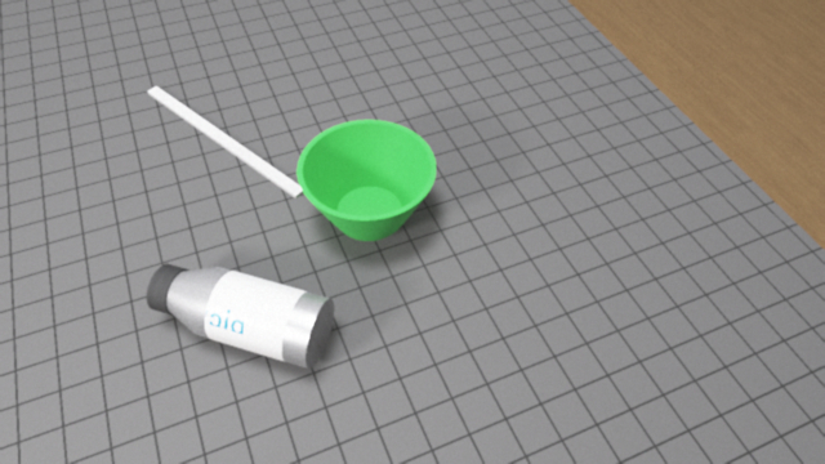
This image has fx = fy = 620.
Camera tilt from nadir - 38 deg
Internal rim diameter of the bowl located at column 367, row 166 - 8.6 centimeters
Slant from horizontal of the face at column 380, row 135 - 68 deg
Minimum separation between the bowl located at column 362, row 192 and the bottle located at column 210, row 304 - 5.1 centimeters
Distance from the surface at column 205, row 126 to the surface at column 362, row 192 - 14.9 centimeters
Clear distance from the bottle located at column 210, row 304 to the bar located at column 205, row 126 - 9.0 centimeters
